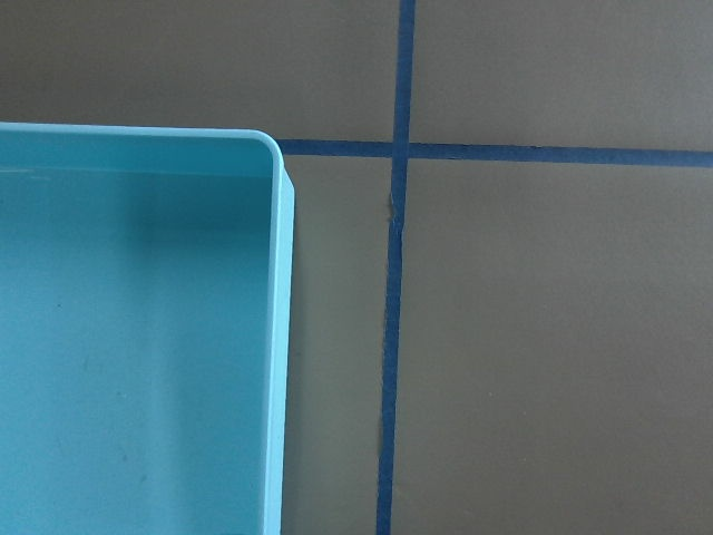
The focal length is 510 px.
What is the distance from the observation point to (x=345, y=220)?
0.35m

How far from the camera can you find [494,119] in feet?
1.12

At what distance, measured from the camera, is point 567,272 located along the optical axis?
0.35m

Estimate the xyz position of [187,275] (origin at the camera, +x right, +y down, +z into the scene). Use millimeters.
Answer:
(-116, 7, 350)

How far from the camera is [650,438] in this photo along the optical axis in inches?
13.76

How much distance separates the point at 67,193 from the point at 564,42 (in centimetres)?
34.7

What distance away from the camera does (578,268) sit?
34.5cm

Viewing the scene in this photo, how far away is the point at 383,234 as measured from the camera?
0.35m

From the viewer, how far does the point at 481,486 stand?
355 millimetres

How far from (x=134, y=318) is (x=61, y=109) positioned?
150 mm

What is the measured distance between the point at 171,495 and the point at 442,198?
27.7cm

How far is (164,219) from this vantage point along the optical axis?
1.144ft

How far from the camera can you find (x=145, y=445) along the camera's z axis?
0.36 m

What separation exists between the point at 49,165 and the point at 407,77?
0.25 meters

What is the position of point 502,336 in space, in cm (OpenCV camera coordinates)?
(9.8, 4.8, 34.9)

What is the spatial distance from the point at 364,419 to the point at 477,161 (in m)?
0.19

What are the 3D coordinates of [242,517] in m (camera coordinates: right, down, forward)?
(-0.080, 0.174, 0.357)

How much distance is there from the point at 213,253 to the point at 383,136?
13.9 centimetres
